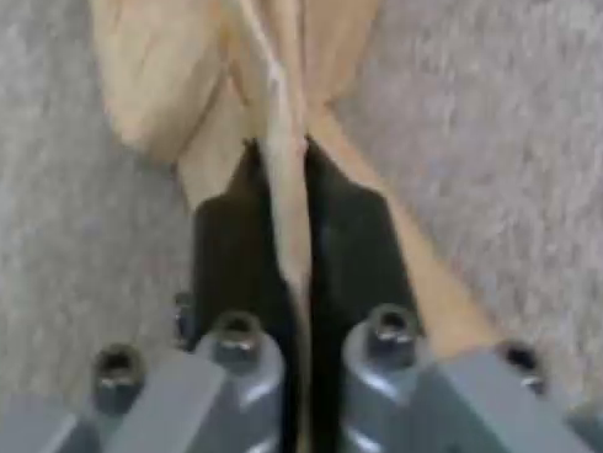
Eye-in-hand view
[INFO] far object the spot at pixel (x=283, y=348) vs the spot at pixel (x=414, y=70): The spot at pixel (x=414, y=70).
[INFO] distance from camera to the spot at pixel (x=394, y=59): 14.9 cm.
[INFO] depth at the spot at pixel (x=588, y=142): 15.4 cm.
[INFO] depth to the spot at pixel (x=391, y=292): 10.2 cm.
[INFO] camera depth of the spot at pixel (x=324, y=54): 14.4 cm.
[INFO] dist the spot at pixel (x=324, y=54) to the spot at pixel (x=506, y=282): 5.9 cm.
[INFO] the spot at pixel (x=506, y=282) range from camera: 14.9 cm.
